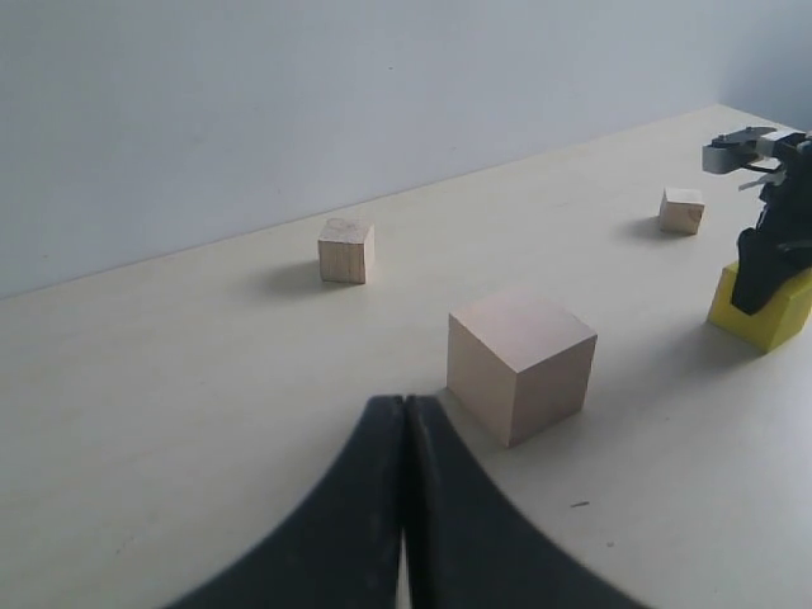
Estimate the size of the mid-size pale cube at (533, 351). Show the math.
Physical span ≈ 12.0 cm
Endpoints: (454, 395), (583, 324)
Span in pixels = √((583 - 454)² + (395 - 324)²) = 147 px
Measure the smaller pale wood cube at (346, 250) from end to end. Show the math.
Physical span ≈ 6.6 cm
Endpoints: (346, 220), (346, 282)
Span in pixels = 282 - 220 = 62 px
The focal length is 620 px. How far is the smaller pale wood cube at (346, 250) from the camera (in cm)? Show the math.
Depth = focal length · physical span / span in pixels = 620 · 6.6 / 62 = 66.0 cm
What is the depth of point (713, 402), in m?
0.509
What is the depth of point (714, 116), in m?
1.042
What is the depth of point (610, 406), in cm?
50.8
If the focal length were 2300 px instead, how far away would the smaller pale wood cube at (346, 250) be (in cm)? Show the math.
Depth = focal length · physical span / span in pixels = 2300 · 6.6 / 62 = 244.8 cm
